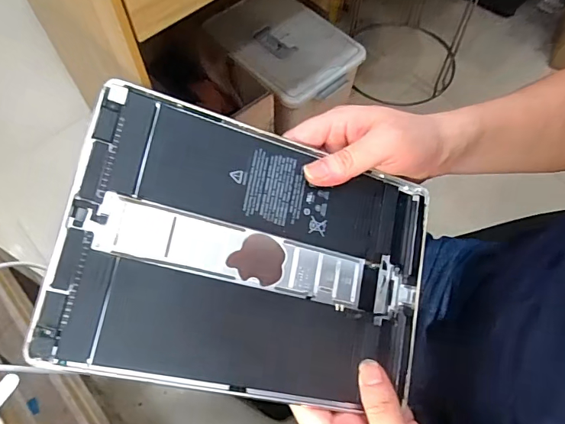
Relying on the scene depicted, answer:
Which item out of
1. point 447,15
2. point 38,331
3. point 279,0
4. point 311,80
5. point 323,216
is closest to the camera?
point 38,331

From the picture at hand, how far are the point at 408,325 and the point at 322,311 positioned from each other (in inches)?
2.74

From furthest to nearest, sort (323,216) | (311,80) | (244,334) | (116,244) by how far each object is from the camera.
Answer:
(311,80) → (323,216) → (244,334) → (116,244)

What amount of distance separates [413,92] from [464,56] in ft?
0.617

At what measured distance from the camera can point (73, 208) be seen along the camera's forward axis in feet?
0.796

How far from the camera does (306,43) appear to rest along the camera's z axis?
3.835ft

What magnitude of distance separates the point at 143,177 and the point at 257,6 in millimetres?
1103

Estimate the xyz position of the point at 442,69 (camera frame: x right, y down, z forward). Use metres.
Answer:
(0.477, -0.427, 1.344)

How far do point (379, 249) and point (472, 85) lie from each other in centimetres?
119.7

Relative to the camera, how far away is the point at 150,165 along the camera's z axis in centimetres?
26.6

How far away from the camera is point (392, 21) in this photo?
141.6 centimetres

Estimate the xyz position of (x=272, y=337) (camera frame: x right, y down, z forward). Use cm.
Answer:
(-0.7, 8.4, 28.2)

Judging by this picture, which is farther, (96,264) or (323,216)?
(323,216)

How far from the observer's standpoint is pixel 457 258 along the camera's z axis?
0.501 metres

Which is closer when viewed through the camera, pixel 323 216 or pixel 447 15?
pixel 323 216

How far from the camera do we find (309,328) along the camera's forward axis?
0.958 feet

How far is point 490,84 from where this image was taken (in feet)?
4.416

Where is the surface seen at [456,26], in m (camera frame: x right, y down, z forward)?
(0.539, -0.575, 1.401)

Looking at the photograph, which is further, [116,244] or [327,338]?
[327,338]

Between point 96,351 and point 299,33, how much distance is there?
1116 mm

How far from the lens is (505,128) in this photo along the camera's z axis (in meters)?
0.359

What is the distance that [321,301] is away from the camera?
29.8cm

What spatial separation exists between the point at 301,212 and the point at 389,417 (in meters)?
0.143
